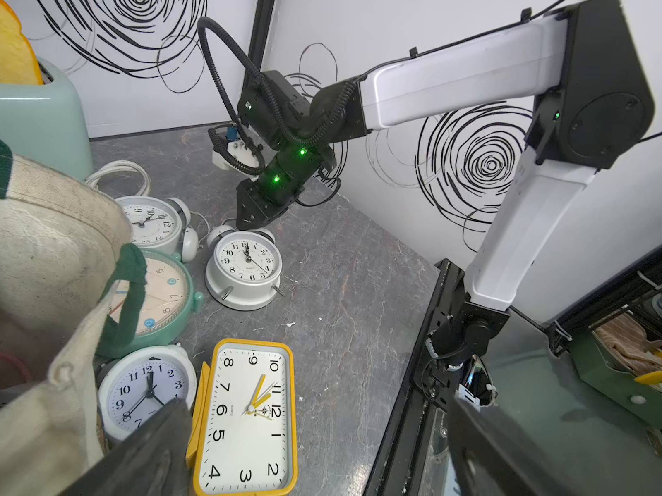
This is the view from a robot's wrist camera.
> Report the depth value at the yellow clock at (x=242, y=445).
Estimated at 28.2 cm.
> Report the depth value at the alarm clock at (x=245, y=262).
Estimated at 42.2 cm.
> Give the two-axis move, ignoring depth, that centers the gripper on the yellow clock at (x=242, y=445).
7.7 cm to the left and 20.5 cm down to line up with the yellow clock at (x=242, y=445).
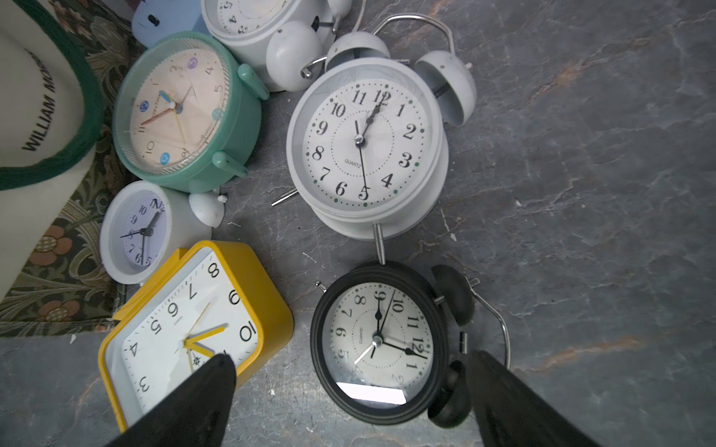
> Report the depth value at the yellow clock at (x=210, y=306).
Estimated at 20.0 cm.
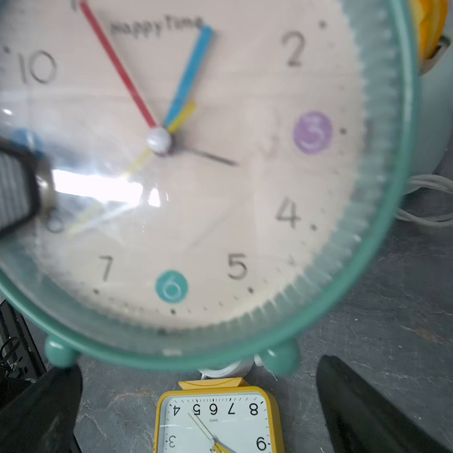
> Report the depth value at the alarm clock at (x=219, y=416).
Estimated at 30.1 cm.
